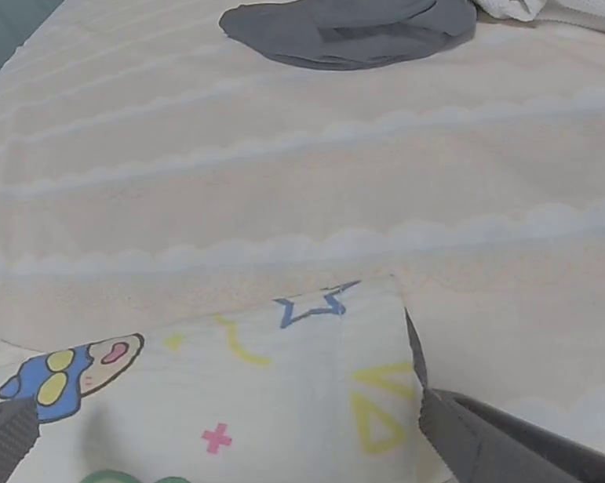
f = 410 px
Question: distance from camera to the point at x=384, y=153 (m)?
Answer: 0.207 meters

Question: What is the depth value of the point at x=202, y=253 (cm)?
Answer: 19.3 centimeters

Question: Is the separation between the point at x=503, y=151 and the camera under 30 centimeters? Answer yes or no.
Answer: yes

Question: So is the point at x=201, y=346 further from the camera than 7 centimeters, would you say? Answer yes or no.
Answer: yes

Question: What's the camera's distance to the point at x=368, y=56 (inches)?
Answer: 9.9 inches

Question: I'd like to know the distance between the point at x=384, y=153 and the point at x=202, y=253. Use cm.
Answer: 10.5 centimeters

